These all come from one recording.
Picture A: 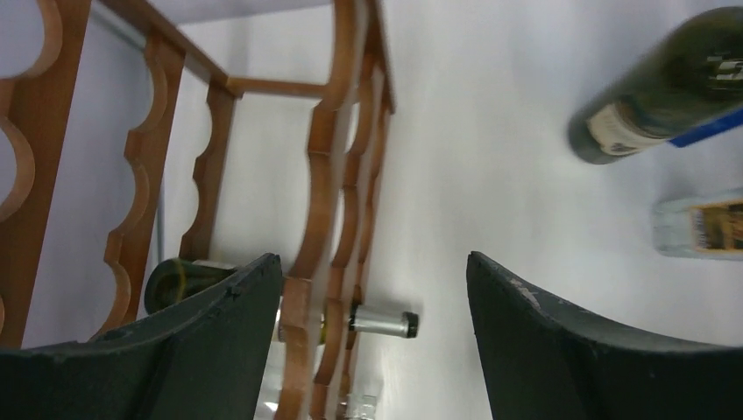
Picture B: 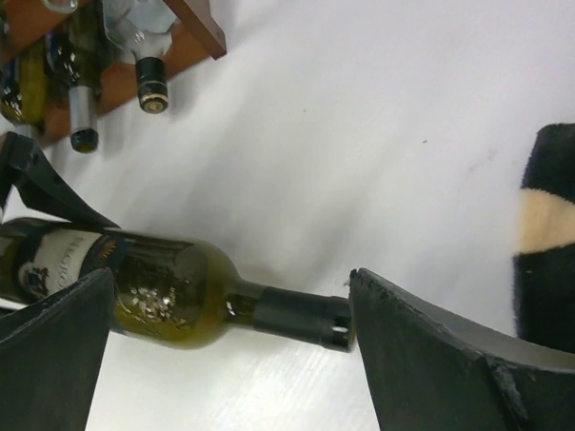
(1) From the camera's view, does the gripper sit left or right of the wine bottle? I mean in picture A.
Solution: left
